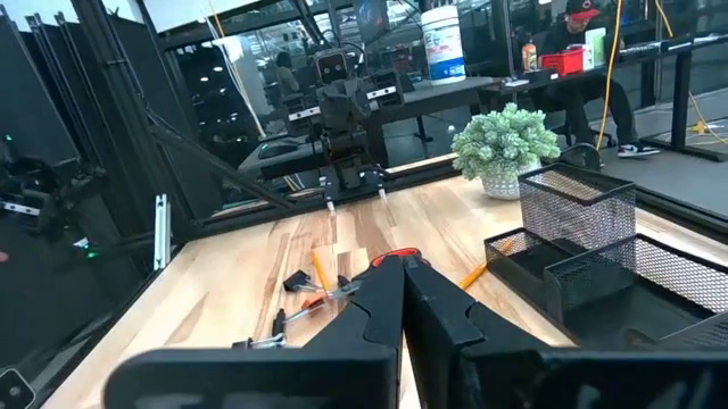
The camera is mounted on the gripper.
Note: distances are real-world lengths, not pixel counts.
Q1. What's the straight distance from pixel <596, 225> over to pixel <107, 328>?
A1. approx. 59.0 cm

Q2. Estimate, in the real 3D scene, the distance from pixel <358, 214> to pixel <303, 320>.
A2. approx. 29.2 cm

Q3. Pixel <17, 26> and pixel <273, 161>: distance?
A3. approx. 57.0 cm

